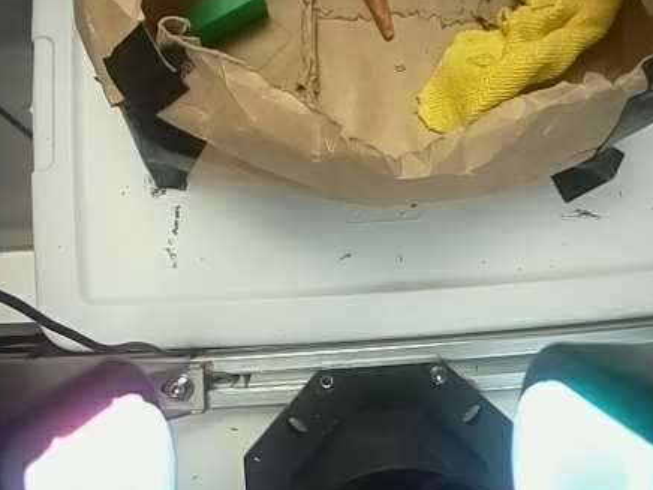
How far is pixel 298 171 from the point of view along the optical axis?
0.579 ft

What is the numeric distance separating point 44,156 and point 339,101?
7.10 inches

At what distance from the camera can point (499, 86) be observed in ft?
0.818

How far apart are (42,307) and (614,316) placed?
0.335m

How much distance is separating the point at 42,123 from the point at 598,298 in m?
0.346

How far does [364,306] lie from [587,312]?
12.9cm

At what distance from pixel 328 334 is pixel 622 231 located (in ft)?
0.598

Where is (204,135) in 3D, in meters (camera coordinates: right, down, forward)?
(-0.046, -0.041, 0.184)

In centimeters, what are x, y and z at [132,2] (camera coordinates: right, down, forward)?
(-7.1, -8.9, 17.2)

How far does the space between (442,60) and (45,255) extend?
258mm

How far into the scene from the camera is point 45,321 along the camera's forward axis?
285 millimetres

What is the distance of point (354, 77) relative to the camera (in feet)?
0.939

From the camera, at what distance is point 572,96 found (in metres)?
0.160

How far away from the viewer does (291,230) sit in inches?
11.36

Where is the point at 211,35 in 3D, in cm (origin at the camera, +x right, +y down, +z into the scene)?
(-6.5, -11.9, 27.1)

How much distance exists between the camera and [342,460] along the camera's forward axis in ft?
0.737

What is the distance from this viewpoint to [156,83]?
6.79 inches

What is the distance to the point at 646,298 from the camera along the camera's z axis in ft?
0.927
